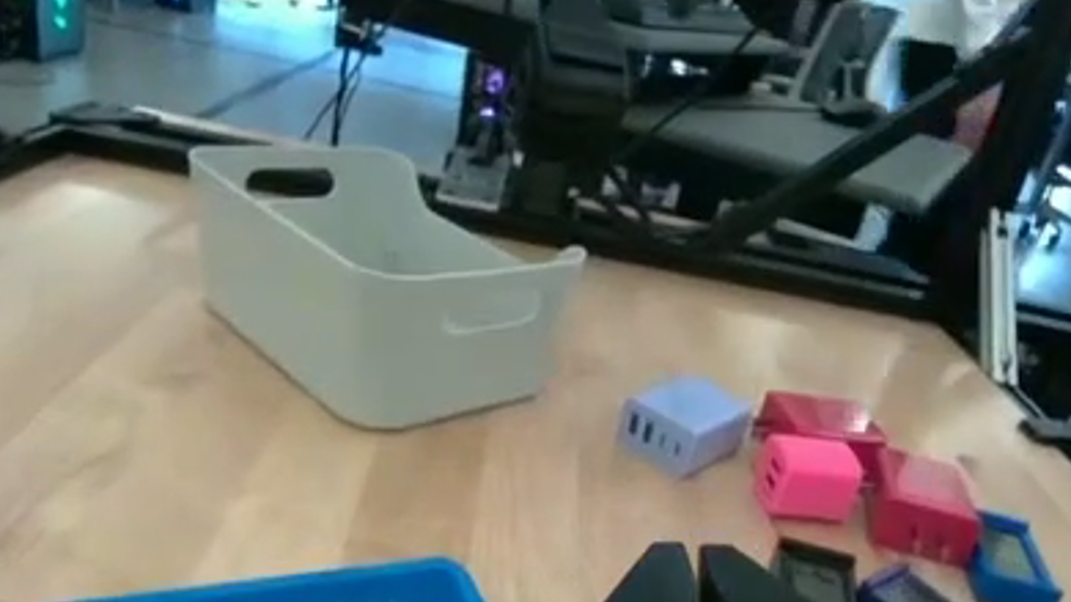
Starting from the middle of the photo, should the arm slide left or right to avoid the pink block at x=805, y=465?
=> left
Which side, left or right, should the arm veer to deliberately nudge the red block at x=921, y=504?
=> right
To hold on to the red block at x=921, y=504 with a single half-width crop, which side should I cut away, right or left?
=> left
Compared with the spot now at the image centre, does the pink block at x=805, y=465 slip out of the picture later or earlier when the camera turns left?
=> earlier
